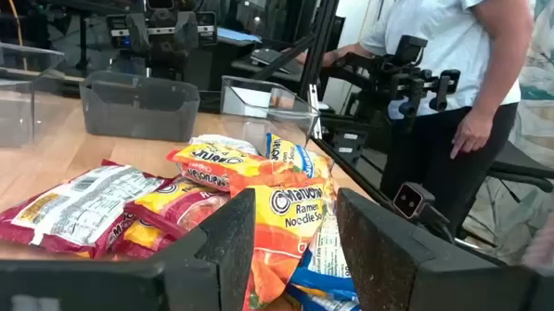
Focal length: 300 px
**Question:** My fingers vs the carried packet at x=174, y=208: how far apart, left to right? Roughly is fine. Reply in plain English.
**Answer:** Best guess: 10 centimeters to the left.

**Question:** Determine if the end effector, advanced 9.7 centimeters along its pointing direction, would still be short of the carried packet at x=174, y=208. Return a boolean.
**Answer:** true

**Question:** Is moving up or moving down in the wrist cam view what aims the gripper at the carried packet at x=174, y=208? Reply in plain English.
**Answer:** Camera frame says down.

